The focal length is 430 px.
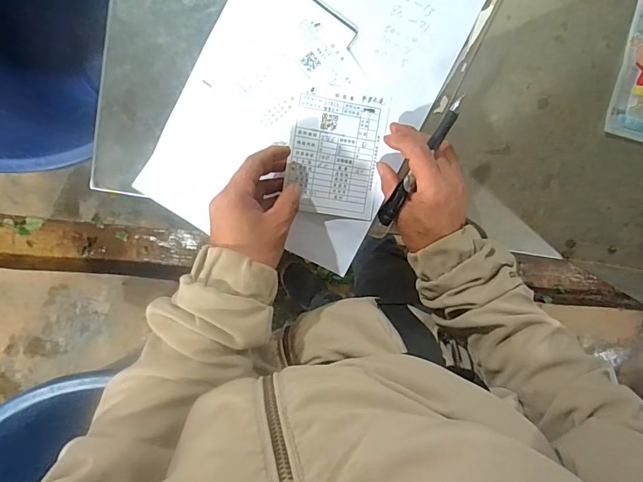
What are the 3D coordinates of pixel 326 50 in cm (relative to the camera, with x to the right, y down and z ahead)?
(0.6, -18.8, 41.8)

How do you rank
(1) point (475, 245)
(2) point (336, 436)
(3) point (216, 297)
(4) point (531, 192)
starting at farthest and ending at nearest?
(4) point (531, 192) → (1) point (475, 245) → (3) point (216, 297) → (2) point (336, 436)

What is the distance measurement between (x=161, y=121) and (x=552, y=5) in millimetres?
409

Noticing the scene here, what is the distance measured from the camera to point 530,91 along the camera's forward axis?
0.42 meters

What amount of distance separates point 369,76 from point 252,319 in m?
0.26

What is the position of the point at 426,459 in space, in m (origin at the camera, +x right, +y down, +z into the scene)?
(0.053, 0.107, 0.218)

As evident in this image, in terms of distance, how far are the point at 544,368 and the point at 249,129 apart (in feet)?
1.12

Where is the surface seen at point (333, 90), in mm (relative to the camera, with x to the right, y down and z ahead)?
(13, -151, 424)

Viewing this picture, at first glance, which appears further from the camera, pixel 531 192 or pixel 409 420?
pixel 531 192

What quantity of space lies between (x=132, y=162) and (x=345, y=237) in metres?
0.22

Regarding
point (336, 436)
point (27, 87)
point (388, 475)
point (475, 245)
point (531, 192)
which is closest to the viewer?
point (388, 475)

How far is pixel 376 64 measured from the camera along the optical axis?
16.47 inches

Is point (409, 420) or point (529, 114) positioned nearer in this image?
point (409, 420)

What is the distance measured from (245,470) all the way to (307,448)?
0.03 m

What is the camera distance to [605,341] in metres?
1.25

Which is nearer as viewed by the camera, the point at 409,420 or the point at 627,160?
the point at 409,420

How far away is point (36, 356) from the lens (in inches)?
52.99

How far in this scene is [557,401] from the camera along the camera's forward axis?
329 mm

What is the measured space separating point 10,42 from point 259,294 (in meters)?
0.91

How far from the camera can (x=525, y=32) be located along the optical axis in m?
0.41

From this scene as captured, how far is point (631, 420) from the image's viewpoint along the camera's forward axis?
0.30 metres

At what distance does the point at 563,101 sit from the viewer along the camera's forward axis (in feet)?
1.36

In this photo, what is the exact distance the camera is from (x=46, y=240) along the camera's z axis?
53.00 inches
